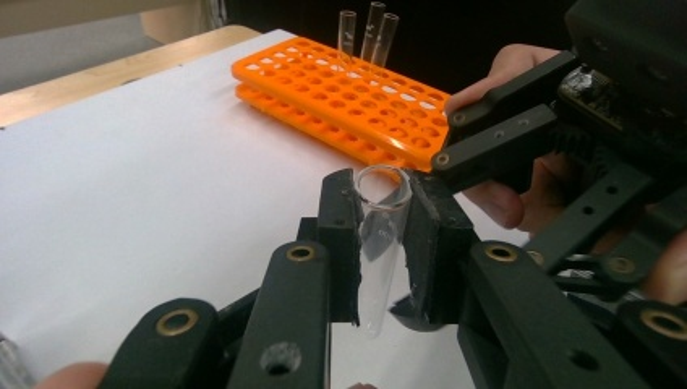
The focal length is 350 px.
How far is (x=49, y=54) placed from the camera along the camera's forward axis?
5.402 ft

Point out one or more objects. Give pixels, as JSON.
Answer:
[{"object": "glass test tube", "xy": [378, 243]}]

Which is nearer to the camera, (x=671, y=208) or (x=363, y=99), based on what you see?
(x=671, y=208)

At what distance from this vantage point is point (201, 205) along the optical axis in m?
0.290

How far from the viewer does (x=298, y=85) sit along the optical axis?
35.8cm

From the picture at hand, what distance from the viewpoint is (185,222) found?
0.275m

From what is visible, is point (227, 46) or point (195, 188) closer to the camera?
point (195, 188)

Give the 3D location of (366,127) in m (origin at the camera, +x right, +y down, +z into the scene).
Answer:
(0.023, -0.060, 0.317)

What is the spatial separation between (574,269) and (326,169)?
25.3 centimetres

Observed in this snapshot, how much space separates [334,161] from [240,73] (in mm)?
136

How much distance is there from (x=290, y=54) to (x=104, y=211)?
0.835 feet

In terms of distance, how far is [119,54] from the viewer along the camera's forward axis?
1.725 metres

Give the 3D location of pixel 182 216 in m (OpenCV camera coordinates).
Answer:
(-0.127, 0.018, 0.279)

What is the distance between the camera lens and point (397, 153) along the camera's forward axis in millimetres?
310

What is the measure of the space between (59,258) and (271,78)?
0.238 metres

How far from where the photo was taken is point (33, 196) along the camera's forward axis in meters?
0.275

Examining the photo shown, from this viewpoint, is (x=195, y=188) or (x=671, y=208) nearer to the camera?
(x=671, y=208)

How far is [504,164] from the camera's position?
5.57 inches
